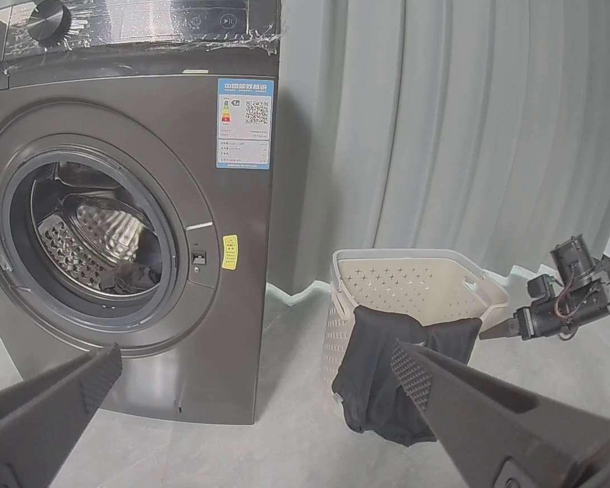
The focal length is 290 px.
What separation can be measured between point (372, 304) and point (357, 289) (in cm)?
7.9

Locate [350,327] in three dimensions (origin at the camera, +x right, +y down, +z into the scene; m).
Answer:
(0.089, 0.161, 0.568)

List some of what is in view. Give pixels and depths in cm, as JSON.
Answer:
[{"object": "basket", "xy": [409, 265], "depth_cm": 78.4}]

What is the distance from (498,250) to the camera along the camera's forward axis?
4.250 feet

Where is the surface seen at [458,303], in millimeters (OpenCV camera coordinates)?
(417, 167, 768)

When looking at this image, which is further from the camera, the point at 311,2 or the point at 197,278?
the point at 311,2

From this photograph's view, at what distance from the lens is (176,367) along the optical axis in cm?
49.9

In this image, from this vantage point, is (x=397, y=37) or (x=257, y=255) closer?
(x=257, y=255)

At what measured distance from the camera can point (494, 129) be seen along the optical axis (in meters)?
1.007

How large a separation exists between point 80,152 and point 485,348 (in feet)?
4.026

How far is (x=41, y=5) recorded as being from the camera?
0.627 feet

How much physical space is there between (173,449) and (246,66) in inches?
29.34

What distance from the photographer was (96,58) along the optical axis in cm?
24.7

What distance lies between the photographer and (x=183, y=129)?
0.315 meters

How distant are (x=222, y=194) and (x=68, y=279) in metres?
0.398

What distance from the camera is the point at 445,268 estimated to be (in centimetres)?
79.4

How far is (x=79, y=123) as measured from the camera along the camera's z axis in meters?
0.290

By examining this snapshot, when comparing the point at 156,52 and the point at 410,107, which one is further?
the point at 410,107
